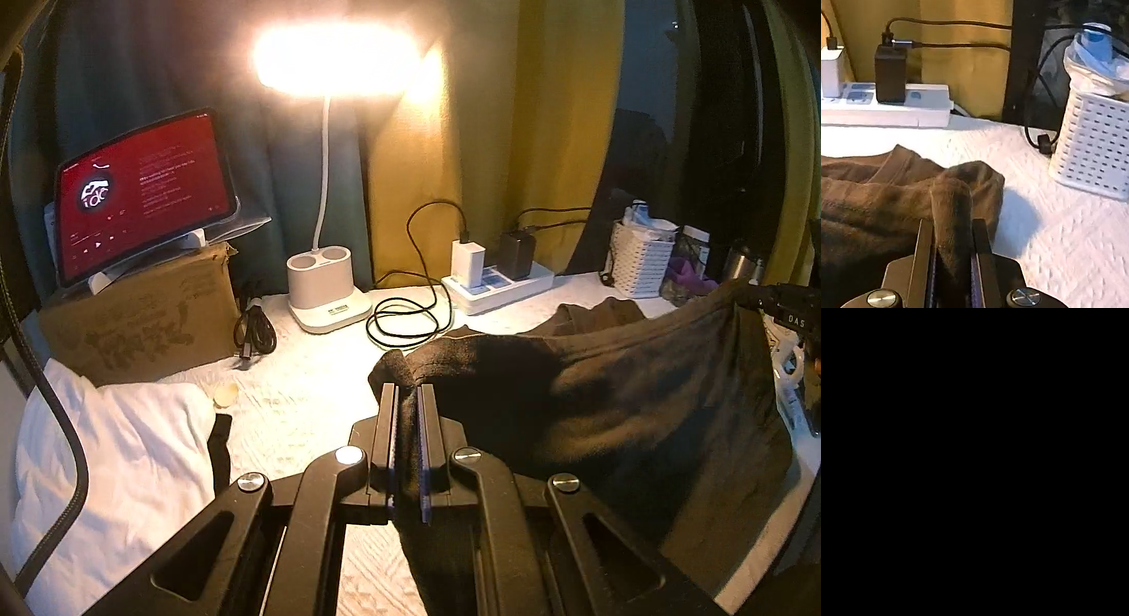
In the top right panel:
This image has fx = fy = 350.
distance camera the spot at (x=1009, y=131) That's 44.5 cm.
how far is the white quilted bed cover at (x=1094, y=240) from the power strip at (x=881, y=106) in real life Around 29.0 cm.
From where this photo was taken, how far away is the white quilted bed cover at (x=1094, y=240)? Around 31.3 cm.
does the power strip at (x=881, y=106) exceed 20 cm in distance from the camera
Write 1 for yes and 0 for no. 1
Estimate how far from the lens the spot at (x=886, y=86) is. Its depth is about 40.7 cm.
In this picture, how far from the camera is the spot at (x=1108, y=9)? Close to 51.0 cm.
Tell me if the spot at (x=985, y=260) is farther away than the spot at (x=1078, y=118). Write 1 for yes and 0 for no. 0
